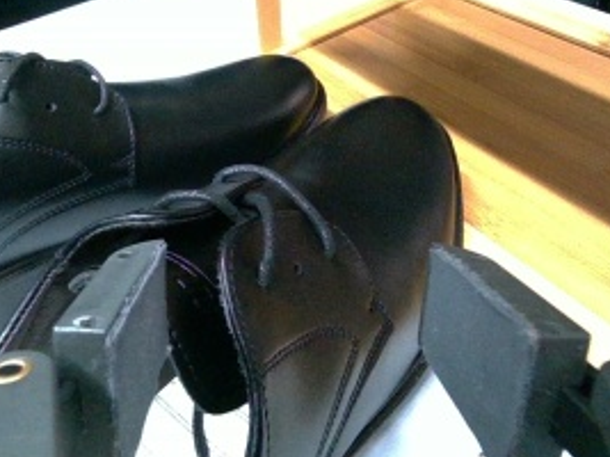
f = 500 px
Measured from the camera, the spot at pixel (x=273, y=37) is 36 centimeters away.
The spot at pixel (x=535, y=149) and the spot at pixel (x=85, y=7) are 41 centimeters apart.
Between the spot at pixel (x=85, y=7) and the spot at pixel (x=535, y=149), the one lying at greater depth is the spot at pixel (x=85, y=7).
